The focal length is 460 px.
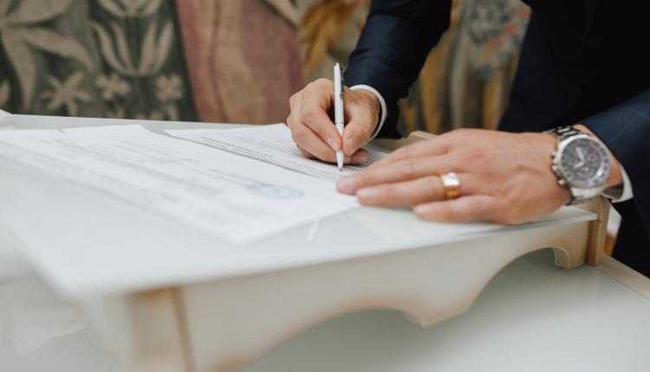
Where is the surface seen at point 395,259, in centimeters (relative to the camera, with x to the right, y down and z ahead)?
(5, 5, 33)

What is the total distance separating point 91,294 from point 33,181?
21 cm

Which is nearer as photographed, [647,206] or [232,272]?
[232,272]

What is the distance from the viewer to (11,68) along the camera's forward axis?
3.34 ft

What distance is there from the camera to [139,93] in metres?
1.14

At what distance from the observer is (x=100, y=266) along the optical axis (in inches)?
9.4

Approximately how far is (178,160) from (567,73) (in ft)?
2.42

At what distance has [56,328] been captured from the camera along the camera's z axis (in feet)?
1.41

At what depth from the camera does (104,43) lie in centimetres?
108

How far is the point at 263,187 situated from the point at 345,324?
0.16 metres

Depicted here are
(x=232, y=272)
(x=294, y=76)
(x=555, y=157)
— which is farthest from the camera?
(x=294, y=76)

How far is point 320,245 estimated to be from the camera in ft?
0.98

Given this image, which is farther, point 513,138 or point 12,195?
point 513,138

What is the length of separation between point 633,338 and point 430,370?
0.19 meters

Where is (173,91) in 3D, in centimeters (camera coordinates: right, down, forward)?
(-39, -24, 116)

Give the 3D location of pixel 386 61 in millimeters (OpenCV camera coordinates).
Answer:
(118, -239, 876)

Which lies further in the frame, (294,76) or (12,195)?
(294,76)

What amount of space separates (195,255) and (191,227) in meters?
0.04

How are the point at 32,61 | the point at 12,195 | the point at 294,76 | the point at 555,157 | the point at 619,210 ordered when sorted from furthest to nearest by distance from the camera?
the point at 294,76 > the point at 32,61 > the point at 619,210 > the point at 555,157 > the point at 12,195

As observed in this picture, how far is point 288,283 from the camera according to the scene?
0.30 meters

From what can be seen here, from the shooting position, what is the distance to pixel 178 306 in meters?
0.27

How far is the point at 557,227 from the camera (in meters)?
0.44

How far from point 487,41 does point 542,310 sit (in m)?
1.19
